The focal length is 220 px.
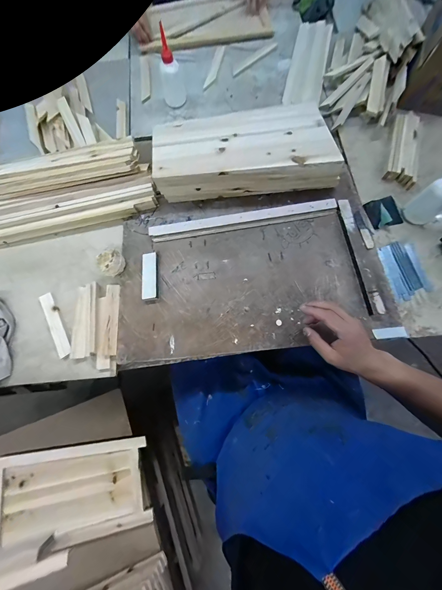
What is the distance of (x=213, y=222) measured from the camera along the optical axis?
544 millimetres

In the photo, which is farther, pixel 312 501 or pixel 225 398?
pixel 225 398

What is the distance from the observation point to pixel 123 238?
1.830 feet

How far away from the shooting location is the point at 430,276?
491 mm

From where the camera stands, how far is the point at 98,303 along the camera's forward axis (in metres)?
0.496

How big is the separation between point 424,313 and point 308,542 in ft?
1.563

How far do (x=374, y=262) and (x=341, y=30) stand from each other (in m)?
0.978

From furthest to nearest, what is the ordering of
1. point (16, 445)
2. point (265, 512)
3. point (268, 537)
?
point (16, 445) → point (265, 512) → point (268, 537)

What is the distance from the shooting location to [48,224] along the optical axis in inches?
21.94

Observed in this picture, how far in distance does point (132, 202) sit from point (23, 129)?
18.35 inches

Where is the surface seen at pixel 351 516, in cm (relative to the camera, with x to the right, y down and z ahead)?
(12.1, 20.5, 20.8)

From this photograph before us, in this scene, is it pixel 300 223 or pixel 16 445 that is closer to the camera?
pixel 300 223

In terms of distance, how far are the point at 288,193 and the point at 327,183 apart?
0.307 ft

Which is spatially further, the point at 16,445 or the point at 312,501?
the point at 16,445

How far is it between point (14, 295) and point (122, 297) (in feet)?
0.830

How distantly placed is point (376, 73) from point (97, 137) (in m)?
0.835

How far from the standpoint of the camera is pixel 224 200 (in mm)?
574

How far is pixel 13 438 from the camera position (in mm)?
688

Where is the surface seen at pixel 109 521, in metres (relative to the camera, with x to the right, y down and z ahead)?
(-0.306, 0.620, 0.613)

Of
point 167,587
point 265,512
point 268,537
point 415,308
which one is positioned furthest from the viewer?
point 167,587

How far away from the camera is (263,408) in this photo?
1.449 feet

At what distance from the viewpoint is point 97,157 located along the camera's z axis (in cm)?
57.7

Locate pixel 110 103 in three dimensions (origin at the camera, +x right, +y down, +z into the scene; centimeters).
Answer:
(-33.9, -58.8, 68.9)
